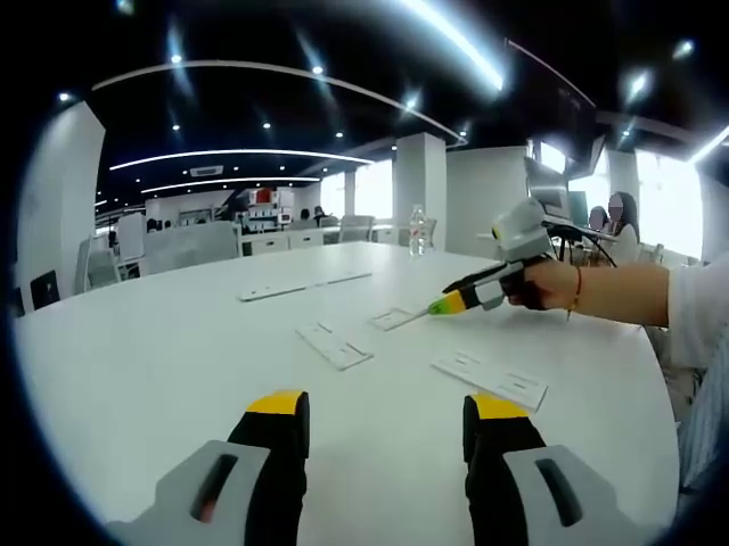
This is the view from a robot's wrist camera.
Q1. What's the camera's distance to the point at x=347, y=356 (meters)?
A1. I'd estimate 0.233 m.

Q2. What's the camera's distance to the bottle @ x=417, y=230 (meters)?
A2. I'd estimate 0.837 m.

Q3. What's the camera's distance to the point at x=178, y=242 (meters)?
A3. I'd estimate 0.781 m.

Q4. What's the camera's distance to the point at x=500, y=287 (meters)?
A4. I'd estimate 0.278 m.

Q5. What's the camera's distance to the point at x=346, y=322 (meters)?
A5. I'd estimate 0.315 m.

Q6. What's the camera's distance to the point at x=510, y=106 (meters)?
A6. I'd estimate 2.499 m.

